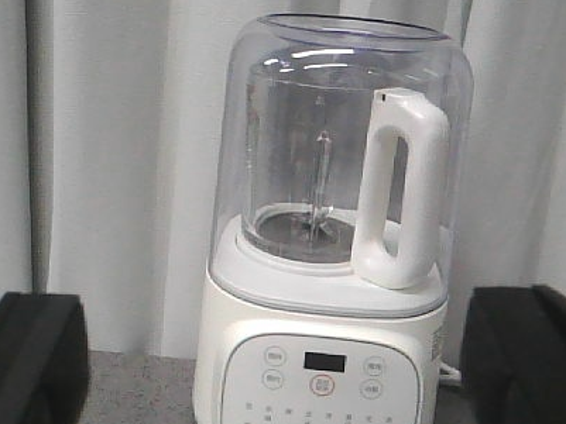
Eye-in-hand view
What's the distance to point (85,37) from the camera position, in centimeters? Approximately 62.8 centimeters.
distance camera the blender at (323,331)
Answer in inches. Roughly 20.2 inches.
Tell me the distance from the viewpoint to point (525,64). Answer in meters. Looks like 0.641 meters.
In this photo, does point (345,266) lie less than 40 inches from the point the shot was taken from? yep
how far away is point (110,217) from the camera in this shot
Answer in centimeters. The camera is 69.8 centimeters from point (110,217).
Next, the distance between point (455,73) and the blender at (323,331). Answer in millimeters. About 213 millimeters.
